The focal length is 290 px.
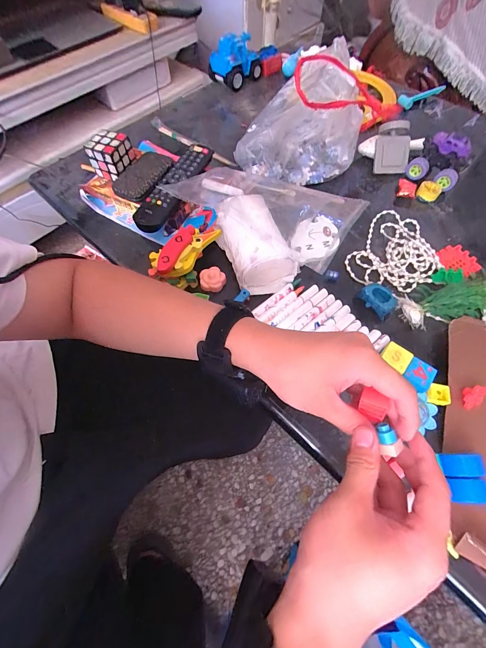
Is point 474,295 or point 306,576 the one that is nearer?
point 306,576

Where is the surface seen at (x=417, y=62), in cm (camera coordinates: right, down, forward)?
(55.4, -82.9, 90.9)

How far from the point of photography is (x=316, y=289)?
40.0 centimetres

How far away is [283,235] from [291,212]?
0.113 feet

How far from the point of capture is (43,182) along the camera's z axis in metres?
0.50

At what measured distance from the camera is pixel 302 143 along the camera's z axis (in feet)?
1.66

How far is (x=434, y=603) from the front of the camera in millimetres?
556

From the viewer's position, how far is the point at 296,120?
48.4 cm

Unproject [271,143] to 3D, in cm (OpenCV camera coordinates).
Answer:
(4.6, -29.7, 47.2)

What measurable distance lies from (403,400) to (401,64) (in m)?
1.23

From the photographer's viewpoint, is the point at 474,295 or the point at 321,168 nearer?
the point at 474,295

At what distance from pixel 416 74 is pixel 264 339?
122.3 centimetres

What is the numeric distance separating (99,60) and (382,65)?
907 millimetres

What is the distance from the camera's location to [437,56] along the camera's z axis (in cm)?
83.2

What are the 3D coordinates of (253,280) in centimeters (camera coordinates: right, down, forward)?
(1.5, -6.0, 39.6)

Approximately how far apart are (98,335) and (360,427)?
0.873 ft

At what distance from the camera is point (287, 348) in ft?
0.77

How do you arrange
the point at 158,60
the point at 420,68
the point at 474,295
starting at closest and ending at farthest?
the point at 474,295 < the point at 158,60 < the point at 420,68

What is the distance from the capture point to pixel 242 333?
9.78 inches

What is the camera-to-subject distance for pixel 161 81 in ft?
2.77

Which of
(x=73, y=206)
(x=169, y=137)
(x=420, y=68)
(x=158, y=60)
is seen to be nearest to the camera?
(x=73, y=206)

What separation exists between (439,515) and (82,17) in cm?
113.8

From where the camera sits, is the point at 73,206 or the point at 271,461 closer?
the point at 73,206
